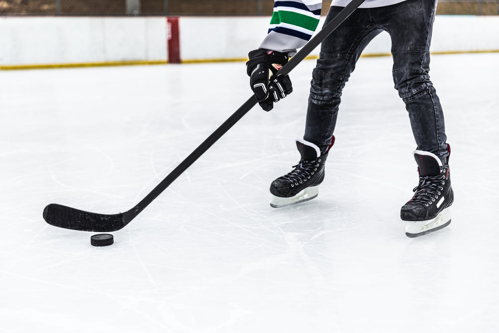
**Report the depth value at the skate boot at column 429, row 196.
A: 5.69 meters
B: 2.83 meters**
B

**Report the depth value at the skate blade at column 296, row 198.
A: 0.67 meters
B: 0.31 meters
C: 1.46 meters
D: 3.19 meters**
D

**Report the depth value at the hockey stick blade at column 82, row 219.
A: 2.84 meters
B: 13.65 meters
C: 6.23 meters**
A

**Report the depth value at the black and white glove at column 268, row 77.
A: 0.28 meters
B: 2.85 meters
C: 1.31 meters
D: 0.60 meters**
B

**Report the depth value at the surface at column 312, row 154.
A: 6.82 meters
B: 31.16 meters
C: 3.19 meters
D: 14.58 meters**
C

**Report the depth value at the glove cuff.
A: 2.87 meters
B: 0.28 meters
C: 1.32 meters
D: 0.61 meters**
A

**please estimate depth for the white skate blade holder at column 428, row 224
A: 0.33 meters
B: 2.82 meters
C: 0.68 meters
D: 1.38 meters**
B

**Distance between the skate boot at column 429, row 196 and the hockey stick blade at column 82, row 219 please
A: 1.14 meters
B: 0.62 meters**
A

